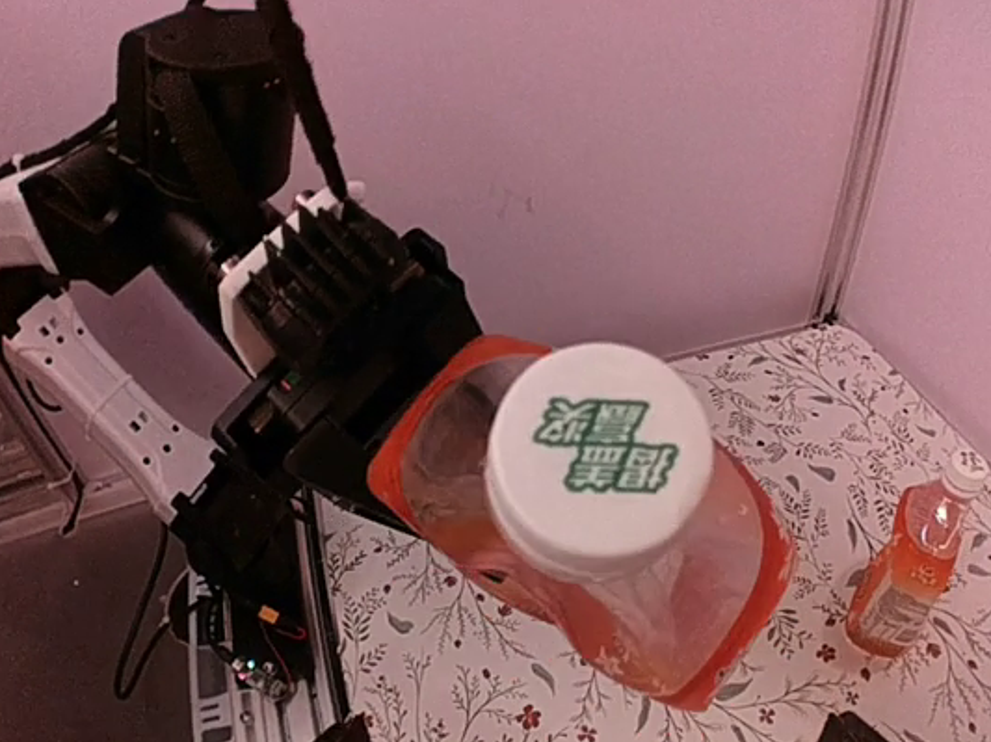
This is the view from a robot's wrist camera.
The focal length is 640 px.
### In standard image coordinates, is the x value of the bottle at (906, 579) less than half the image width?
no

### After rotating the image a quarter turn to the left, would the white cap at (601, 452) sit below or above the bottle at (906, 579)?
below

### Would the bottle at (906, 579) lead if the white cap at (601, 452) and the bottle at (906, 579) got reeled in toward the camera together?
no

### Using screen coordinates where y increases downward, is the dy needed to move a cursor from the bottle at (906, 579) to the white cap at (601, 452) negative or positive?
negative

